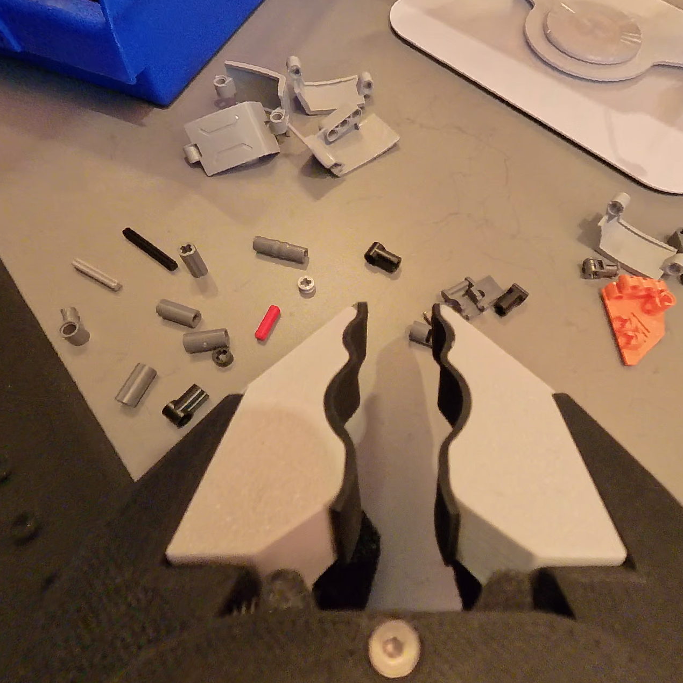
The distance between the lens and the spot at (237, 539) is 6.7 cm.
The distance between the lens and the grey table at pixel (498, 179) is 22.2 cm.
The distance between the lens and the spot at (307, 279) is 19.7 cm.
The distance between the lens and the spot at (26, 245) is 21.7 cm.
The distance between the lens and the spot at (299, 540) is 6.7 cm.
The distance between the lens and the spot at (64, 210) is 22.6 cm.
